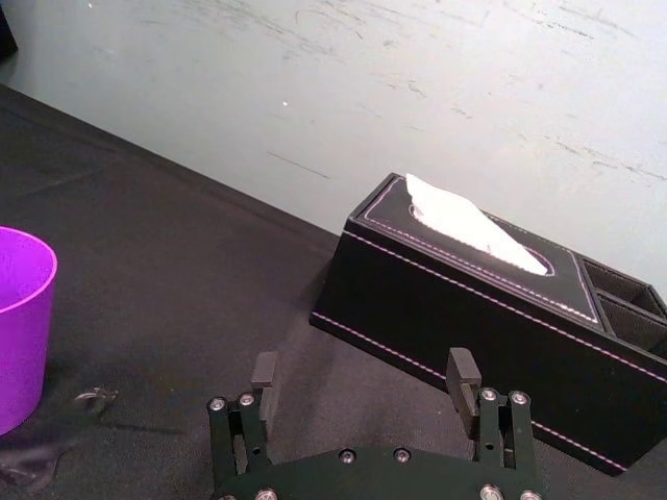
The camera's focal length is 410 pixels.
How far does the camera sit from the spot at pixel x=440, y=164? Give it in cm. 62.8
Tell me how far into the scene the spot at pixel x=589, y=92 sits, measured from the camera. Give it in cm. 52.7
Roughly how far is the spot at pixel x=468, y=173 from the spot at pixel x=650, y=304 in the actual scene? Give it in cm. 34.7
How far does the spot at pixel x=330, y=51 sit from the spot at pixel x=335, y=332? Give it in cm. 47.7
